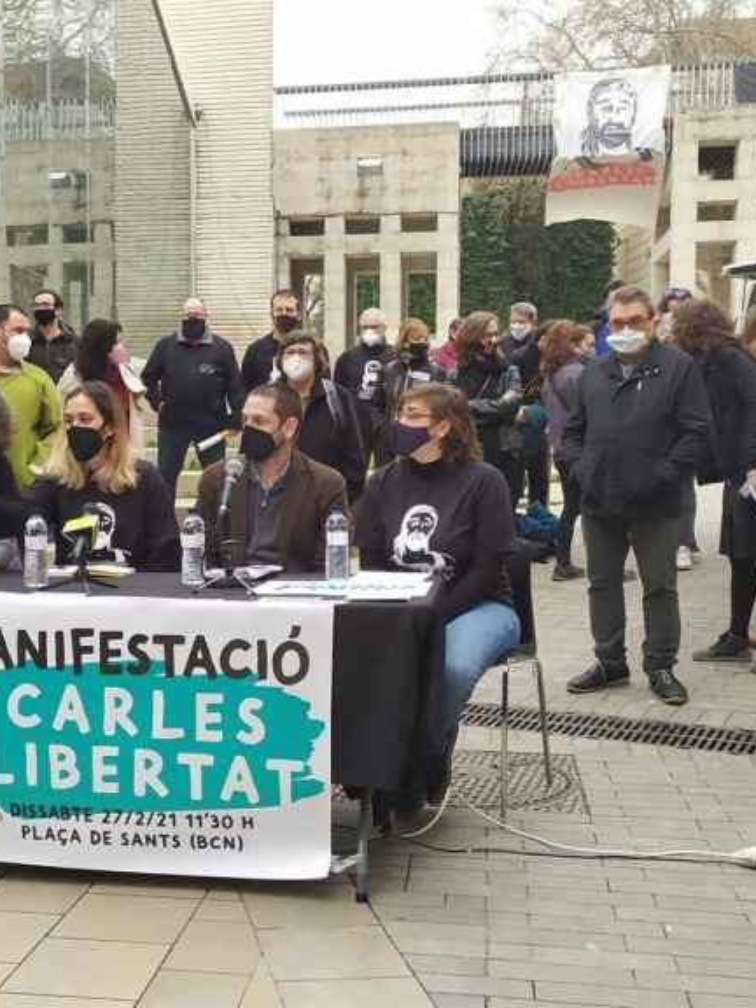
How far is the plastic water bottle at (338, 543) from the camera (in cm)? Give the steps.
Edge pixels: (337, 507), (337, 578)
Real span parallel to the image plane ≈ 23.2 cm
Span in the image = 578 − 507 = 71 px
Focal length ≈ 1380 px
Depth = focal length × real span ÷ span in the image = 1380 × 23.2 ÷ 71 = 450.9 cm
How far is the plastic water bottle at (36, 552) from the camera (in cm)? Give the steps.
Edge pixels: (37, 515), (36, 589)
Real span parallel to the image plane ≈ 23.4 cm
Span in the image = √((37 − 36)² + (589 − 515)²) = 74 px
Depth = focal length × real span ÷ span in the image = 1380 × 23.4 ÷ 74 = 436.4 cm
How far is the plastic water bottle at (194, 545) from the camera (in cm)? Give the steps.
Edge pixels: (192, 511), (195, 587)
Real span parallel to the image plane ≈ 24.0 cm
Span in the image = √((195 − 192)² + (587 − 511)²) = 76 px
Depth = focal length × real span ÷ span in the image = 1380 × 24.0 ÷ 76 = 435.8 cm
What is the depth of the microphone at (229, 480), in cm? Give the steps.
Edge pixels: (227, 458), (220, 526)
Real span parallel to the image plane ≈ 25.2 cm
Span in the image = √((227 − 220)² + (526 − 458)²) = 68 px
Depth = focal length × real span ÷ span in the image = 1380 × 25.2 ÷ 68 = 511.4 cm
